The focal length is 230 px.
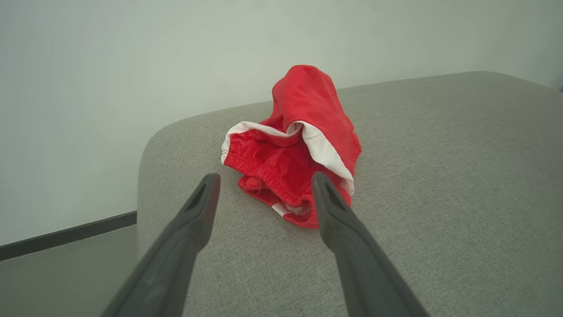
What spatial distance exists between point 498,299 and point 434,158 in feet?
0.543

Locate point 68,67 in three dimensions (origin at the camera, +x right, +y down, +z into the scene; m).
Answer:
(-0.375, -0.161, 0.397)

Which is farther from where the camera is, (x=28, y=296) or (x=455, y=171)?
(x=28, y=296)

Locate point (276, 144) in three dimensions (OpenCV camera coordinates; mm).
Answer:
(-4, -14, 224)

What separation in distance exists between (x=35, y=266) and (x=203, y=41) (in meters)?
0.673

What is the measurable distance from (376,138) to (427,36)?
44.6 cm

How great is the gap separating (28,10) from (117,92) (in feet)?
0.545

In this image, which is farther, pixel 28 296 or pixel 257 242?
pixel 28 296

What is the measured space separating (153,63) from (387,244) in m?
0.485

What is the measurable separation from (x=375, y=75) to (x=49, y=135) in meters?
0.755

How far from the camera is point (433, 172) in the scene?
10.81 inches

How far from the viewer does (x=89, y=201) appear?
56.3cm

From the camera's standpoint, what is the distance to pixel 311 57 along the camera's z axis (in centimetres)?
53.4

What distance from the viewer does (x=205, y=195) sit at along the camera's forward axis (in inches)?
3.70

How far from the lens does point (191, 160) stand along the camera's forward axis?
12.54 inches

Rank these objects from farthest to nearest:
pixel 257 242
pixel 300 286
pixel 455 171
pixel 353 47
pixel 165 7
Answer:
pixel 353 47
pixel 165 7
pixel 455 171
pixel 257 242
pixel 300 286

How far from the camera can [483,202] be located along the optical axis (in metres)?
0.240

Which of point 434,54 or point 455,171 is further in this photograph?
point 434,54

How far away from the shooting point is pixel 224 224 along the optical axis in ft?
0.758

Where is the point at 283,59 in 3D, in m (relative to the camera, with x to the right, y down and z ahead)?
(0.003, -0.214, 0.518)

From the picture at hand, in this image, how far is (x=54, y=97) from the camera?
415 mm

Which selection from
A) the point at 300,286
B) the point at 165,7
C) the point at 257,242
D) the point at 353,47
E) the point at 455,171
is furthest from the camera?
the point at 353,47

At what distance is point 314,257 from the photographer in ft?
0.654
